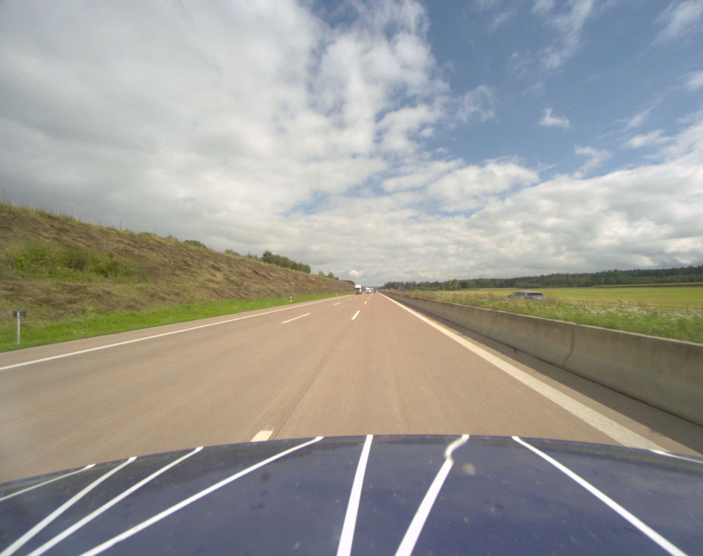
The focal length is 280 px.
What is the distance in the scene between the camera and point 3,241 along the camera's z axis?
19437 mm

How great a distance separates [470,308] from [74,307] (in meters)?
21.1

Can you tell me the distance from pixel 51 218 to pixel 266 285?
28088mm

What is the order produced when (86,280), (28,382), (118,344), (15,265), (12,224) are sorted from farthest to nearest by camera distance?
1. (12,224)
2. (86,280)
3. (15,265)
4. (118,344)
5. (28,382)

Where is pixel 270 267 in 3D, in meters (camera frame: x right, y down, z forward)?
(-20.22, -2.54, 73.56)

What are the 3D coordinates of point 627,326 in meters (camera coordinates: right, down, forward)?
(4.94, 0.87, 4.69)

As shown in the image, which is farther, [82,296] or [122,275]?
[122,275]

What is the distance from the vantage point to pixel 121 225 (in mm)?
34110

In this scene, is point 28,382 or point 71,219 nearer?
point 28,382

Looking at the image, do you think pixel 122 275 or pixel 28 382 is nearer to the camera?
pixel 28 382

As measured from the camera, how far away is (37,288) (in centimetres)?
1681

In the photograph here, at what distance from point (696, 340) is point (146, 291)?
29.3 meters

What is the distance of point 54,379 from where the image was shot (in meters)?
6.32

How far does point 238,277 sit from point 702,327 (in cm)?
4760

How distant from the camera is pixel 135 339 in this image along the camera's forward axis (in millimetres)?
11901

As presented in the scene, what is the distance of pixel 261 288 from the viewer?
46.8 m

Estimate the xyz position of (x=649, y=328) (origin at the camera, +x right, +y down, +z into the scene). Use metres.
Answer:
(4.81, 0.82, 4.20)

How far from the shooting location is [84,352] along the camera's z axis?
30.7 feet

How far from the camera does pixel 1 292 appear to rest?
49.8ft

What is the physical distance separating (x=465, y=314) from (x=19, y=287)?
879 inches

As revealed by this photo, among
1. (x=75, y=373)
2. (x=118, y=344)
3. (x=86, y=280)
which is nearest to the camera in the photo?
(x=75, y=373)

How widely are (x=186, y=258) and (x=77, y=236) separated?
501 inches

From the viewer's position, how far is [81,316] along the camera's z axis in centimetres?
1662
